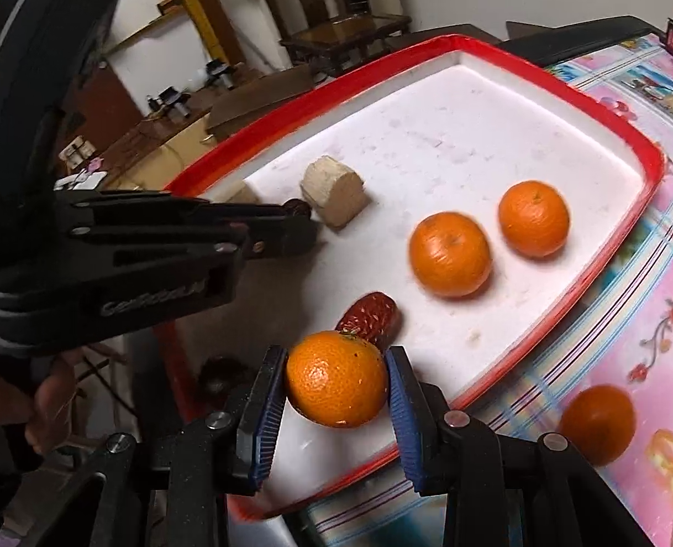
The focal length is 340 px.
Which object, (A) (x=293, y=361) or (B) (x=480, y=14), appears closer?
(A) (x=293, y=361)

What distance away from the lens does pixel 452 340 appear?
13.9 cm

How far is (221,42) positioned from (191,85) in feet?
0.94

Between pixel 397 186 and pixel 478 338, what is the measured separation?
0.324 feet

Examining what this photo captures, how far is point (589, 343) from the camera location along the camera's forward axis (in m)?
0.13

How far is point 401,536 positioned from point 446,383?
68mm

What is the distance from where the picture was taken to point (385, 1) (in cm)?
139.2

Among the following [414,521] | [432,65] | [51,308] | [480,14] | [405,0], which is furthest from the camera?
[405,0]

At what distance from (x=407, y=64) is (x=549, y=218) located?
0.613ft

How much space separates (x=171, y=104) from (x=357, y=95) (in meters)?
1.52

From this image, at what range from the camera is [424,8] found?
1.45 m

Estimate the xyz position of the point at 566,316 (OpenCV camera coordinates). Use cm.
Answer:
(11.1, 2.1, 13.6)

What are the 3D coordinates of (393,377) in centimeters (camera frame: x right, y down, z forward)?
(1.8, 3.3, 10.4)

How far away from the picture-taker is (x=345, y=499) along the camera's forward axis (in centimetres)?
11.9

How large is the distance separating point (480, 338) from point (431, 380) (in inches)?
1.12

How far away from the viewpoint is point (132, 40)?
1225 millimetres

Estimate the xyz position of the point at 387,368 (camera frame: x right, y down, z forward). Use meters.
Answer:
(0.017, 0.032, 0.112)

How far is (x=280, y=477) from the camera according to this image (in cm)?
12.5

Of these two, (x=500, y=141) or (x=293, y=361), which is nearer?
(x=293, y=361)

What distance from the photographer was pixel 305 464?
12.6 centimetres

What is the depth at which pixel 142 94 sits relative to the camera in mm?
1469

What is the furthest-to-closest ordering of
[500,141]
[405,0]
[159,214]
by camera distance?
[405,0] > [500,141] > [159,214]

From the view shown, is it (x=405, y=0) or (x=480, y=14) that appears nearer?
(x=480, y=14)
